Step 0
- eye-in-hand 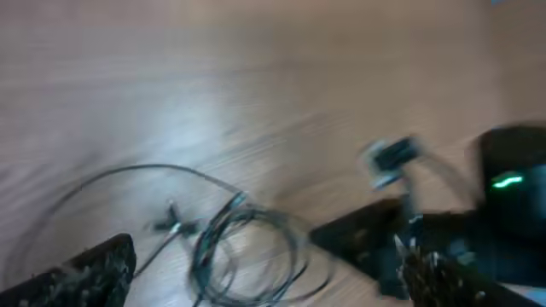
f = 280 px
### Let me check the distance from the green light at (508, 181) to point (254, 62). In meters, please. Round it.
Approximately 0.37 metres.

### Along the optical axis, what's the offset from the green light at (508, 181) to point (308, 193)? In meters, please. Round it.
0.29 metres more distance.

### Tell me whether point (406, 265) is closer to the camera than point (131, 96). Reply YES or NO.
YES

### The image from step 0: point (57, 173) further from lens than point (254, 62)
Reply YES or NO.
NO

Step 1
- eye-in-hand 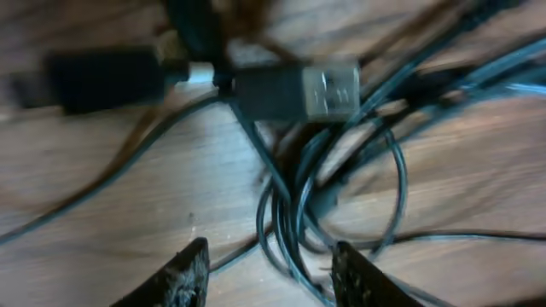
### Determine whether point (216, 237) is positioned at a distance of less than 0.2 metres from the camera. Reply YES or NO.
YES

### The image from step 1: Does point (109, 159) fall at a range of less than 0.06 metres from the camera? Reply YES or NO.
NO

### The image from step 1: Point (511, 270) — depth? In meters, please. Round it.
Depth: 0.25 metres.

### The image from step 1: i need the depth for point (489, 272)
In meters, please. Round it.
I'd estimate 0.24 metres.

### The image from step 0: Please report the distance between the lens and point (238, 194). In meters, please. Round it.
The depth is 0.42 metres.

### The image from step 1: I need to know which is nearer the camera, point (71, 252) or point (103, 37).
Point (103, 37) is the nearer one.

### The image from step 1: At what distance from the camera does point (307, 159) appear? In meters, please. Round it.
Looks like 0.11 metres.

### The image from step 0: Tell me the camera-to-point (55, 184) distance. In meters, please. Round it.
0.32 metres or so.

